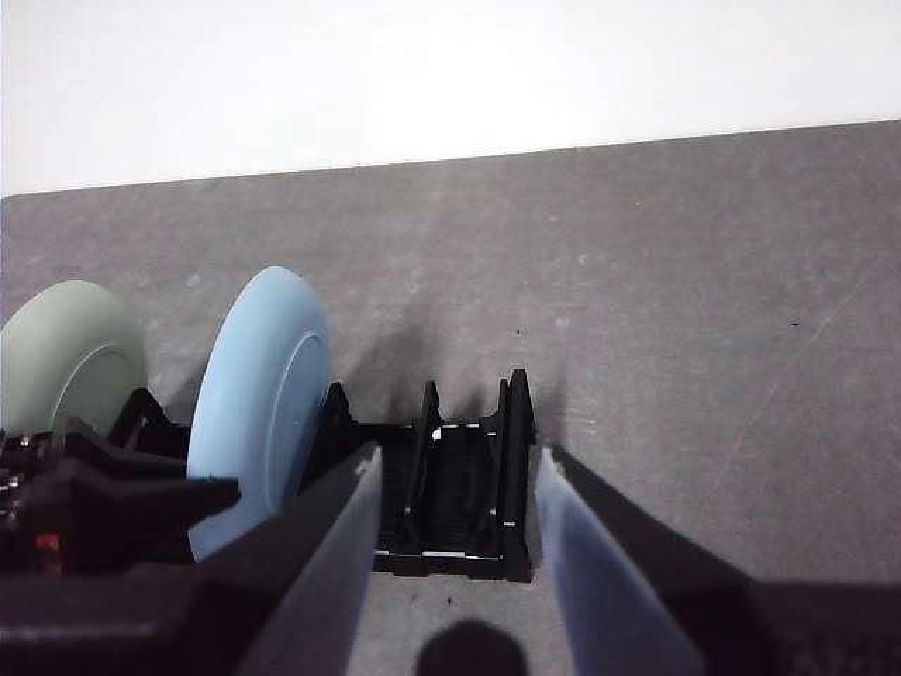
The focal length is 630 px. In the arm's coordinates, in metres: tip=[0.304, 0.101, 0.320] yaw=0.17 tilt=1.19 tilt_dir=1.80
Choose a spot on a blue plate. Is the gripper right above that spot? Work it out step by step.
Blue plate: pixel (259, 410)
Where the gripper would land: below the image
Gap right in the image ≈ -0.127 m
Gap up in the image ≈ 0.137 m
Image right, in the arm's axes = (cos(yaw), sin(yaw)) = (cos(0.17), sin(0.17)) = (0.986, 0.169)
Image up, in the arm's axes = (-sin(yaw), cos(yaw)) = (-0.169, 0.986)
Move = gap right * image right + gap up * image up = -0.127 * (0.986, 0.169) + 0.137 * (-0.169, 0.986) = (-0.148, 0.114) m
Goal = tip + move = (0.304, 0.101) + (-0.148, 0.114) = (0.156, 0.215) m
Distance to move = sqrt((-0.148)^2 + 0.114^2) = 0.187 m
Lined up (within 0.02 m)? 0.187 >= 0.02, so no
